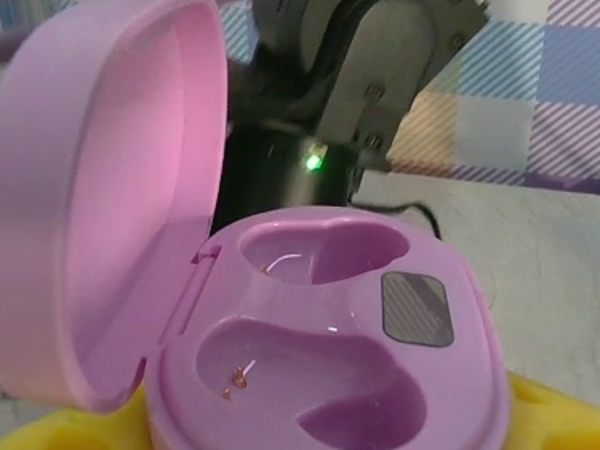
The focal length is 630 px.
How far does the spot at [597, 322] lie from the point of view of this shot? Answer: 46.5 centimeters from the camera.
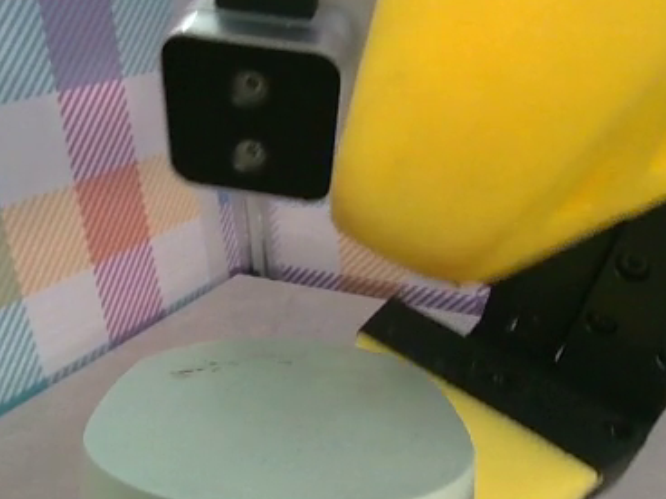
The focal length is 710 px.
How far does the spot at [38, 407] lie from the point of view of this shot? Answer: 60.7 centimeters from the camera.
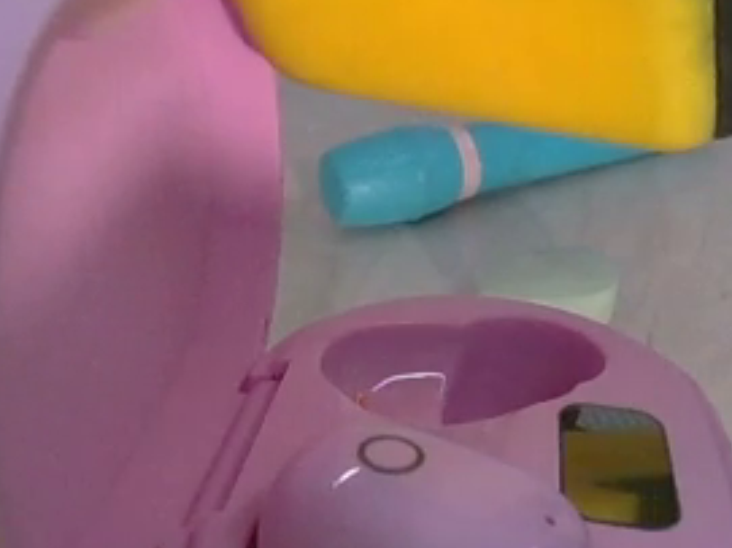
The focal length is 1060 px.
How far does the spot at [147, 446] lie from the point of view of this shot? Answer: 8.2 centimeters from the camera.
